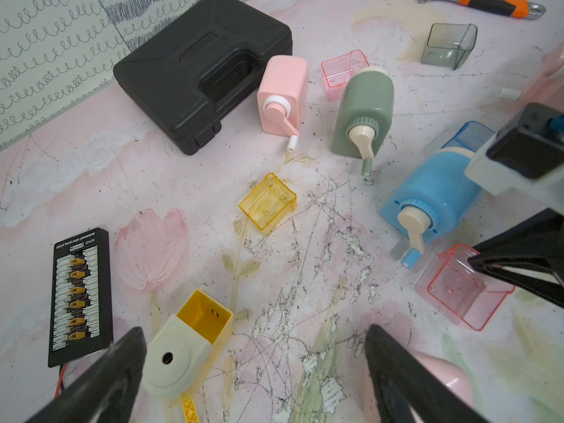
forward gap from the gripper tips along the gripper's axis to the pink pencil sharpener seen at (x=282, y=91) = 25.0 centimetres
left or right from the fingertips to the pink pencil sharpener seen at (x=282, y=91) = right
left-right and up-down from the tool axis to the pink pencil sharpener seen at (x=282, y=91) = right: 3.2 centimetres; up: 7.3 centimetres
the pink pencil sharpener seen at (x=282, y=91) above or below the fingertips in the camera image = above
